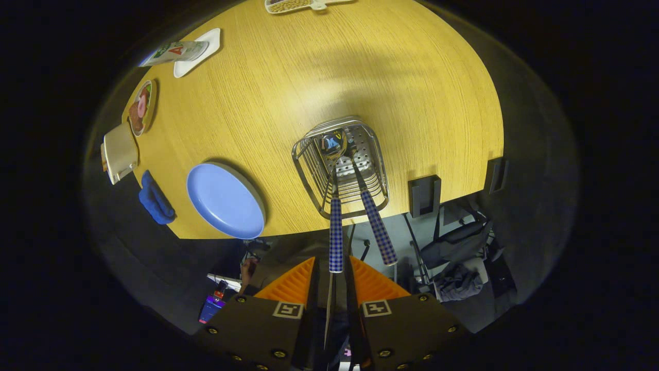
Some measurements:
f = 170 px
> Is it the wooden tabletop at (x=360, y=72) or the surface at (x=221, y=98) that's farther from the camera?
In this photo, of the wooden tabletop at (x=360, y=72) and the surface at (x=221, y=98), the more distant one is the surface at (x=221, y=98).
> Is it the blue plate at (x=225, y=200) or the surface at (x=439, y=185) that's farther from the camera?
In this photo, of the blue plate at (x=225, y=200) and the surface at (x=439, y=185), the more distant one is the blue plate at (x=225, y=200).
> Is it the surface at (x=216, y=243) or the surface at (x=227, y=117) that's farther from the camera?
In this photo, of the surface at (x=216, y=243) and the surface at (x=227, y=117), the more distant one is the surface at (x=216, y=243).
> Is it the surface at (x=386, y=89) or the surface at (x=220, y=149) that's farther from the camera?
In this photo, of the surface at (x=386, y=89) and the surface at (x=220, y=149), the more distant one is the surface at (x=220, y=149).
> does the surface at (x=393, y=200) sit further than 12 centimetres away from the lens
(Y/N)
Y.
